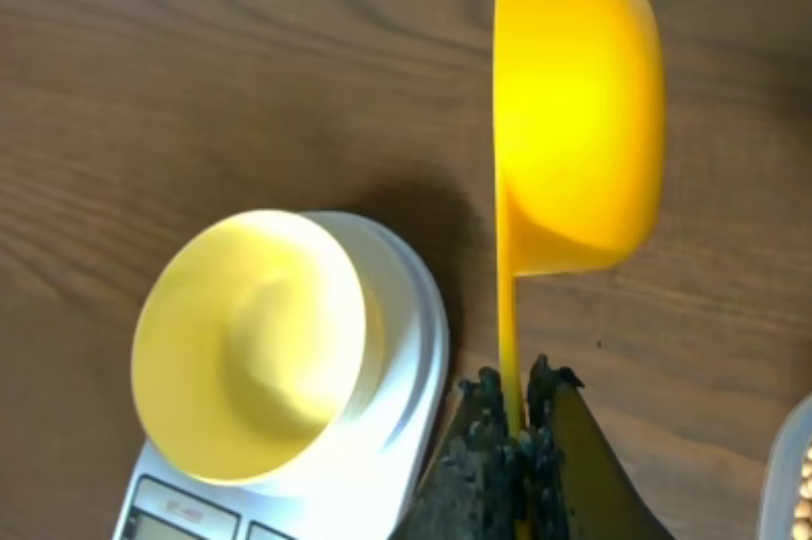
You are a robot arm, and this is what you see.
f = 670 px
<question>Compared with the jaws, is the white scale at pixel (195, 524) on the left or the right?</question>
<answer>Left.</answer>
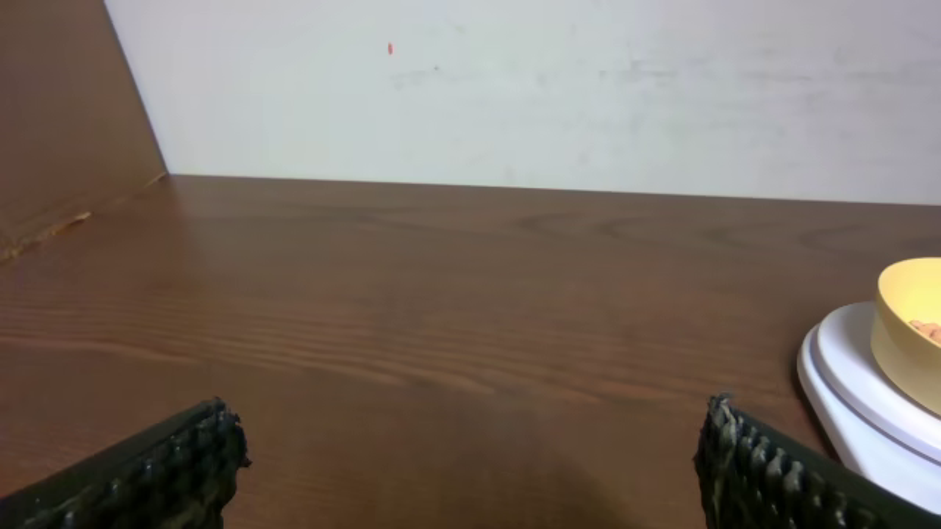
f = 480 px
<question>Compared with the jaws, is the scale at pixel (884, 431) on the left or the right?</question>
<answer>Right.</answer>
